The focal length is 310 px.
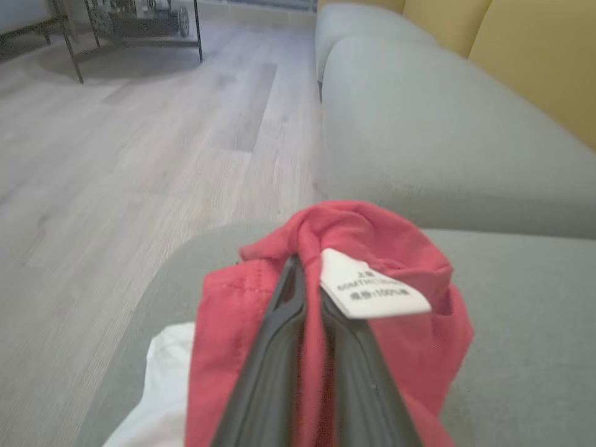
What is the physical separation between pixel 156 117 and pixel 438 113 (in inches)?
42.35

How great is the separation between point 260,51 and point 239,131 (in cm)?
112.3

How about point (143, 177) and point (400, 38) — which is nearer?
point (143, 177)

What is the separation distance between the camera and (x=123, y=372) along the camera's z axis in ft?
0.764

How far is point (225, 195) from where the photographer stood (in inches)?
36.32

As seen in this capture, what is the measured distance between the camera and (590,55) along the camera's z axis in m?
0.664

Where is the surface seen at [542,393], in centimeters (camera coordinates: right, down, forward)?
(18.0, 12.7, 21.3)

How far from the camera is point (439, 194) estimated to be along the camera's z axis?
0.479 metres

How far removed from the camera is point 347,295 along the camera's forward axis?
0.271ft

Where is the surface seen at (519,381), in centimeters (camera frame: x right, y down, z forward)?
(16.6, 11.9, 22.0)

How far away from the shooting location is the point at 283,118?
4.348 feet

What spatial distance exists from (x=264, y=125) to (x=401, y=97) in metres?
0.705

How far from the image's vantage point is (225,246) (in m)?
0.328

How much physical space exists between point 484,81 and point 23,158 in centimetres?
148.7

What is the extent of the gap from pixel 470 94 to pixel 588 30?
31.6 centimetres

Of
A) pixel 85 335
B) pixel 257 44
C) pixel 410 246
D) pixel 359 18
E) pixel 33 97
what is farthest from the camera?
pixel 257 44

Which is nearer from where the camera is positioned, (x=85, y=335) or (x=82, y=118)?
(x=85, y=335)

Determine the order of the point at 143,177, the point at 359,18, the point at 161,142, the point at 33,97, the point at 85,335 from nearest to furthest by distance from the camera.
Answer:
the point at 85,335 < the point at 143,177 < the point at 161,142 < the point at 33,97 < the point at 359,18

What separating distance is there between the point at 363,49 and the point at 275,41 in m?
1.441

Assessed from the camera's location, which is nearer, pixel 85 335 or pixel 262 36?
pixel 85 335

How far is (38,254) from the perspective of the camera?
0.722m

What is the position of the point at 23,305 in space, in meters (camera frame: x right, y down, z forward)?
(-0.573, 0.171, 0.636)

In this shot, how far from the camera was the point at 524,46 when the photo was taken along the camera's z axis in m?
0.880
